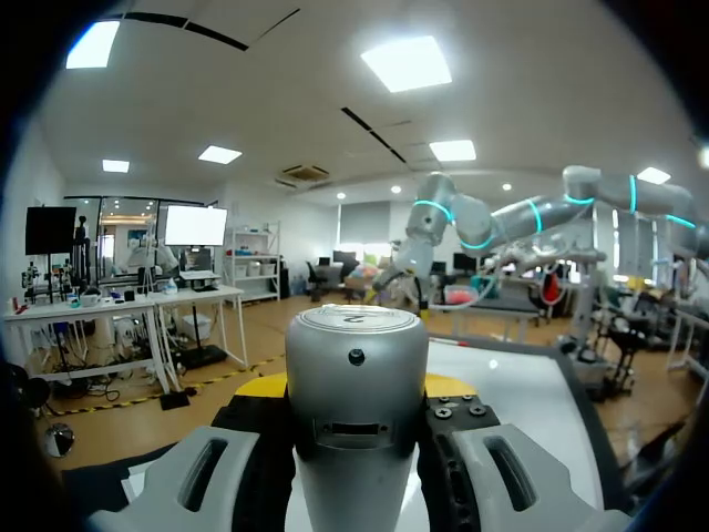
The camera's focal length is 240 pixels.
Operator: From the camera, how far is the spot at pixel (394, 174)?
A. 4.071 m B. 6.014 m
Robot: A
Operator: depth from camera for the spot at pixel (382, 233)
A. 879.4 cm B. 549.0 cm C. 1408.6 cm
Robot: B
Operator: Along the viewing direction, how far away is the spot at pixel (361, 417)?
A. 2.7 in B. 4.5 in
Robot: A
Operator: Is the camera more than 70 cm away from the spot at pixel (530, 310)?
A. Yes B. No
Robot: A
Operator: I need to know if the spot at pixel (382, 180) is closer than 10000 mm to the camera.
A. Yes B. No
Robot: A
